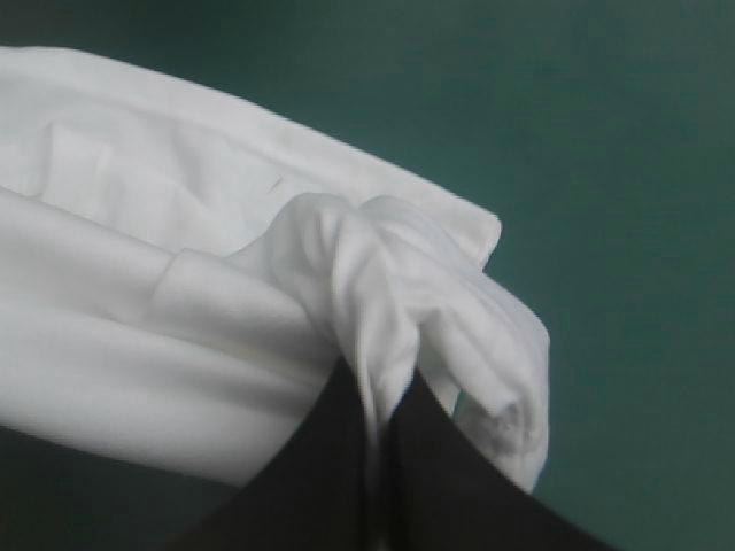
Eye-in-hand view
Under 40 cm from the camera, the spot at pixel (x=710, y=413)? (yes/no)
Yes.
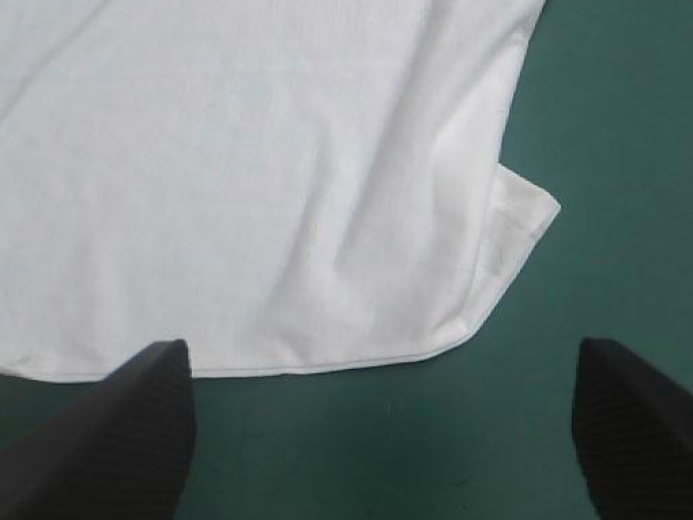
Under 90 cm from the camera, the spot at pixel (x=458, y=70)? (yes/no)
Yes.
